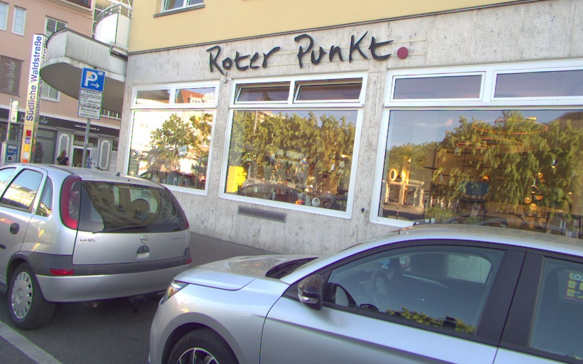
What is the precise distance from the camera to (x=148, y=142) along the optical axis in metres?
10.9

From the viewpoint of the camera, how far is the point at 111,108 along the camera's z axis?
52.0ft

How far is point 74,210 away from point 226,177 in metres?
4.97

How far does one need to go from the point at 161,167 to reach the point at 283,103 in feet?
13.9

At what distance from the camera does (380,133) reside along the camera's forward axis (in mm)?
6366

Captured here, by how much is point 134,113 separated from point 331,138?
20.0 ft

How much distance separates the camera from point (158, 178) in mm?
10255

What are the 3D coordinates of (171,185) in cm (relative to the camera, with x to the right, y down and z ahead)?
(-303, 8, 941)

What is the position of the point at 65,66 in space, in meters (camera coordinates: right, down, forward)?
(-5.74, -2.82, 9.62)

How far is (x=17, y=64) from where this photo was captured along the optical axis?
2323 centimetres

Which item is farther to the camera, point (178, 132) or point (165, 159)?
point (178, 132)

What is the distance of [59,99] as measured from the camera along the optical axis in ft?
80.5

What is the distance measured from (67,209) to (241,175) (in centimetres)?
568

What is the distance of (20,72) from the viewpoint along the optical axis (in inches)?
917

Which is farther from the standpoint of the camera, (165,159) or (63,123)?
(63,123)

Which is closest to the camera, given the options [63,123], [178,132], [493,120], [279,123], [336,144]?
[493,120]

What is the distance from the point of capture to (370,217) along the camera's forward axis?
20.8 ft

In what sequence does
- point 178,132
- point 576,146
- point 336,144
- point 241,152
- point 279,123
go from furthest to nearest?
point 279,123, point 336,144, point 178,132, point 576,146, point 241,152

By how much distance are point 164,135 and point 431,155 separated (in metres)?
8.13

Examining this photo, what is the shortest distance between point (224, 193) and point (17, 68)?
22.3 meters

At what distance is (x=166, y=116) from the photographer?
11.3 meters

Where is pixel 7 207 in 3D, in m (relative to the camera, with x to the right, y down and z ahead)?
(-2.85, 0.25, 3.78)

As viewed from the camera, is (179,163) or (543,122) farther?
(179,163)
